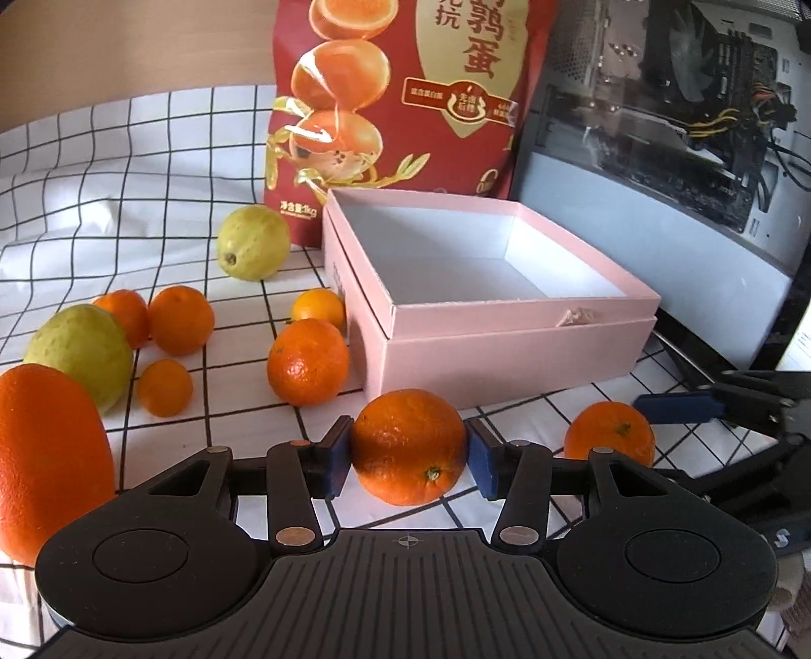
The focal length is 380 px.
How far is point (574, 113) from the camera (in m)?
0.363
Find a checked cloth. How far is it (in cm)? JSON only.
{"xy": [151, 168], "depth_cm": 30.2}
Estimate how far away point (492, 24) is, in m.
0.262
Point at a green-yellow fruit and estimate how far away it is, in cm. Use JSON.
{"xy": [84, 355], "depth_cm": 12.7}
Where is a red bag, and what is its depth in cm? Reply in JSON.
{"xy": [405, 96], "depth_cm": 28.7}
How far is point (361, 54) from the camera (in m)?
0.261
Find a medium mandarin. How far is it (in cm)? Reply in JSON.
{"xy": [307, 361], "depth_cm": 17.4}
